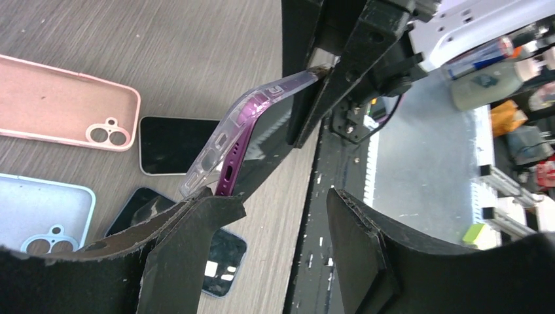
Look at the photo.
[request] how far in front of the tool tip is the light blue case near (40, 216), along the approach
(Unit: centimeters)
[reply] Approximately 4 centimeters.
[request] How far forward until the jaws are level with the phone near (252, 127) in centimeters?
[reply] Close to 2 centimeters.
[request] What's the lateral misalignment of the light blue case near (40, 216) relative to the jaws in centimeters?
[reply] Maybe 21 centimeters to the left.
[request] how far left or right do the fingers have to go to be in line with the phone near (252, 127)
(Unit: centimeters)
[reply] Close to 1 centimeter to the left.
